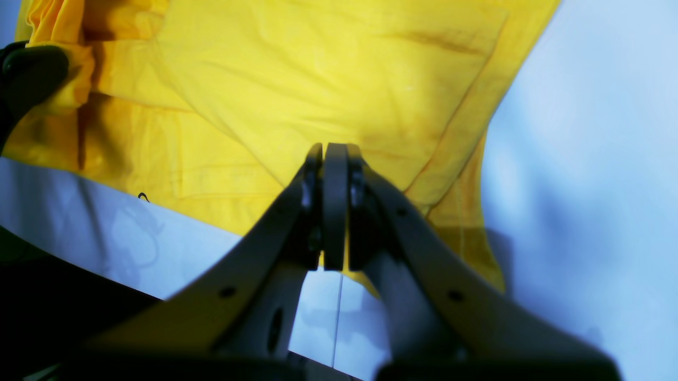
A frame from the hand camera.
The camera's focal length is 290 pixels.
Question: Which is the more faraway one, the spot at <462, 286> or the spot at <390, 217>?
Answer: The spot at <390, 217>, I'd say.

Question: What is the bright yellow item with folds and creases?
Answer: A piece of fabric

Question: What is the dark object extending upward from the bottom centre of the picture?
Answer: It is the gripper of the robot or hand-held device carrying the camera.

Question: Compute the depth of the point @ <318, 73> in camera coordinates. (in mm)
Answer: The depth is 194 mm.

Question: Which one is closer to the lens, the spot at <428, 162> or the spot at <387, 201>, in this image?
Answer: The spot at <387, 201> is closer to the camera.

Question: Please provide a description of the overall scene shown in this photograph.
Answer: A piece of bright yellow fabric lies on a pale, smooth surface, with several folds and creases visible. A dark gripper extends into the view from the bottom, and another dark object touches the fabric at the left edge.

Question: Check the photo: how much farther is the spot at <575, 143> than the spot at <552, 335> (mm)?
Answer: 99 mm.

